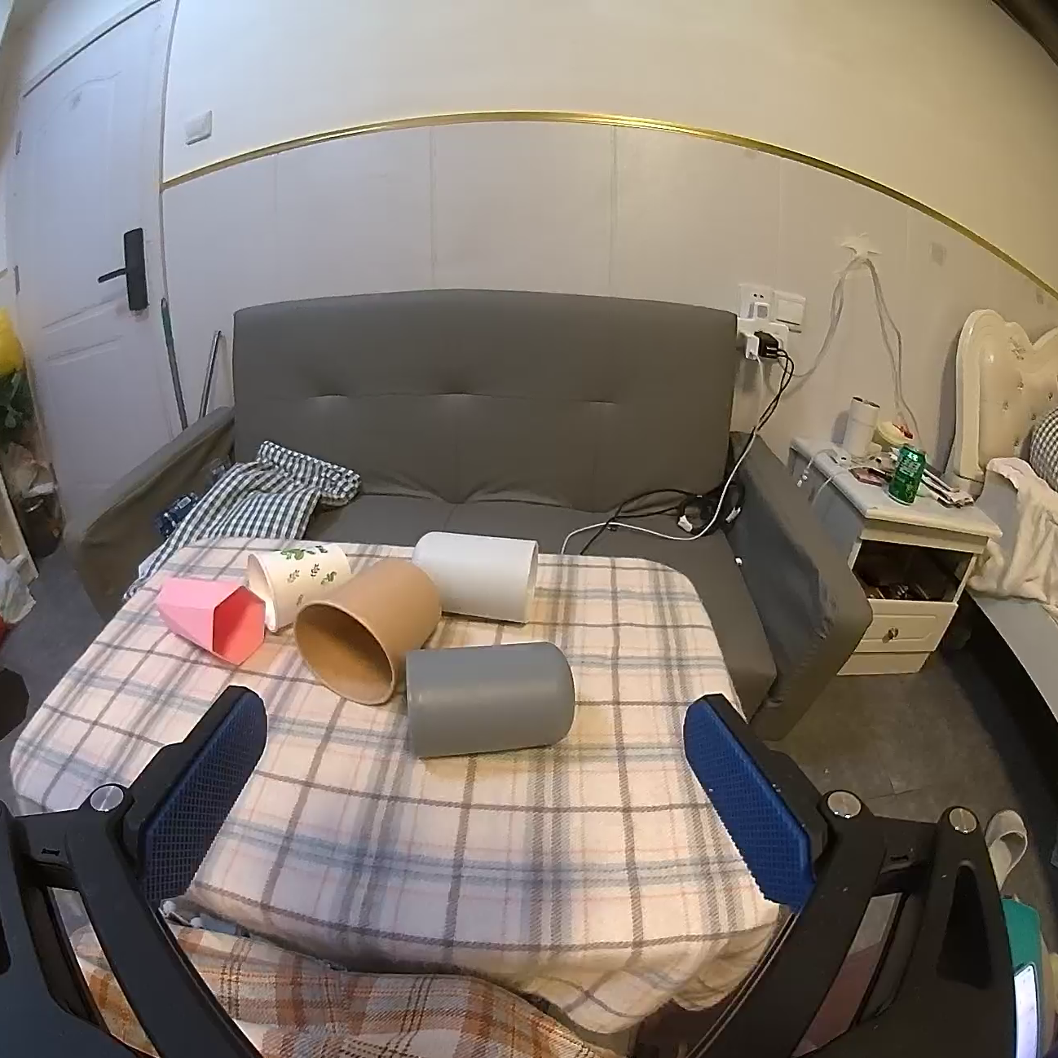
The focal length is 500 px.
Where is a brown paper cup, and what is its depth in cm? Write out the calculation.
Position in the image: (348, 663)
Edges: (326, 684), (404, 560)
Span in the image = √((404 − 326)² + (684 − 560)²) = 146 px
True span ≈ 11.5 cm
Depth = focal length × true span ÷ span in the image = 500 × 11.5 ÷ 146 = 39.4 cm
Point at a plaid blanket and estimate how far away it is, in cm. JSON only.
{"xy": [579, 874], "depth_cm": 23.8}
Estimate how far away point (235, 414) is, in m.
1.12
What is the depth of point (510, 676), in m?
0.29
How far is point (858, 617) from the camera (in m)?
0.54
